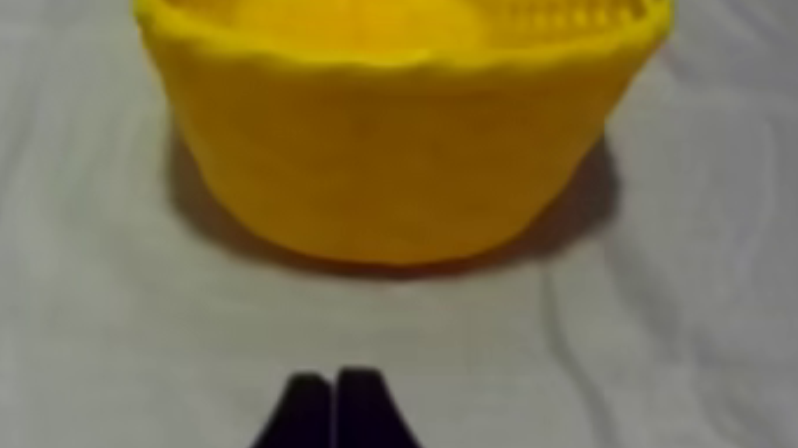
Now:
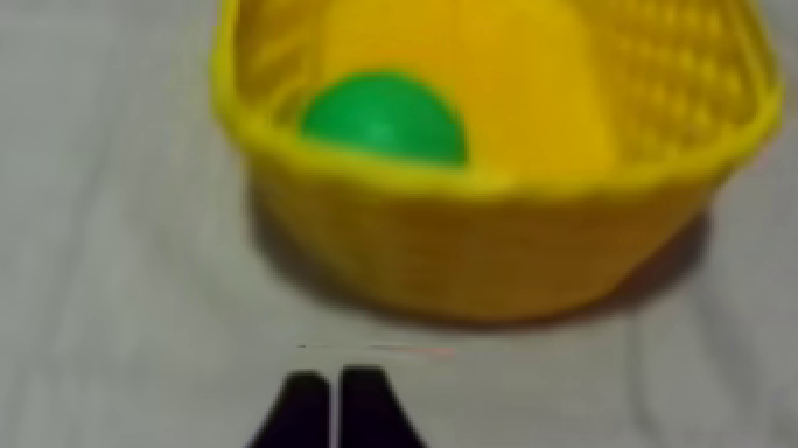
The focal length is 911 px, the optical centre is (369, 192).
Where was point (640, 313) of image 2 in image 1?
[553, 261]
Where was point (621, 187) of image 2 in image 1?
[522, 75]
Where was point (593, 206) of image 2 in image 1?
[496, 97]
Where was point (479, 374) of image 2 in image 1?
[396, 317]
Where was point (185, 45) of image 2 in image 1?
[101, 42]
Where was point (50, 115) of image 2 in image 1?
out of view
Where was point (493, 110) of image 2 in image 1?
hidden
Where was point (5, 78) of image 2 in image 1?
out of view
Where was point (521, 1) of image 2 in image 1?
out of view
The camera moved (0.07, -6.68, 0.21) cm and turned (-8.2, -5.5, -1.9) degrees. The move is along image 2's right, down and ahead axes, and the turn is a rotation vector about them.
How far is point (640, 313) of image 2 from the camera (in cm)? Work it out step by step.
Same point in image 1: (553, 261)
Lens distortion: too large to triangulate
Estimated depth ≈ 33.9 cm
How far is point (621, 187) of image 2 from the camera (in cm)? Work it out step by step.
Same point in image 1: (522, 75)
Lens distortion: small
With the camera's turn undone = (522, 75) rotated by (8.2, 5.5, 1.9) degrees = (626, -58)
Shift in y = -58 − 187 = -245 px
Pixels from centre = -58 − 192 = -250 px
Depth = (focal length × move down − pixels from centre × move ahead) ÷ shift = (911 × (-6.68) − (-250) × 0.21) ÷ (-245) = (-6085.48 − (-52.5)) ÷ (-245) = -6032.98 ÷ (-245) = 24.6 cm
